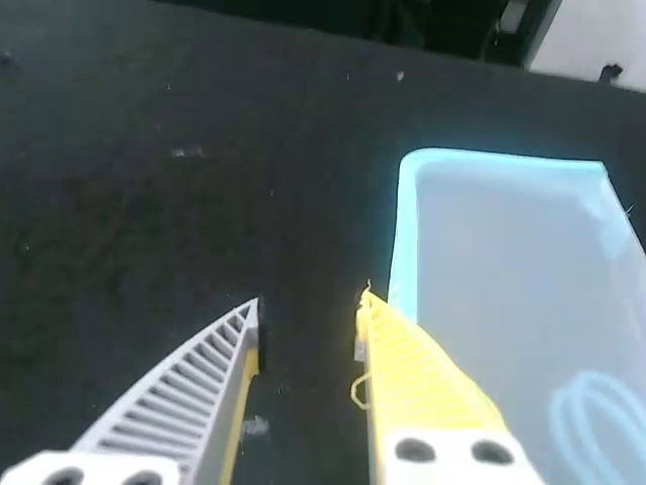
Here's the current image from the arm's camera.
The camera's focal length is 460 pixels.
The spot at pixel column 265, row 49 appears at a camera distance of 16.7 inches.
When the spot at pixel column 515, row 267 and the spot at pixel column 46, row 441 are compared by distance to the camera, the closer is the spot at pixel column 46, row 441.
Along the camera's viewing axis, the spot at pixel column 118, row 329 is 9.0 inches out.
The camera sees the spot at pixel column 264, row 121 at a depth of 13.8 inches.
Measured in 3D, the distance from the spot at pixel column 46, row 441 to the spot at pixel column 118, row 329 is 2.2 inches.
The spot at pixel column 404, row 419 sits 3.4 inches from the camera.
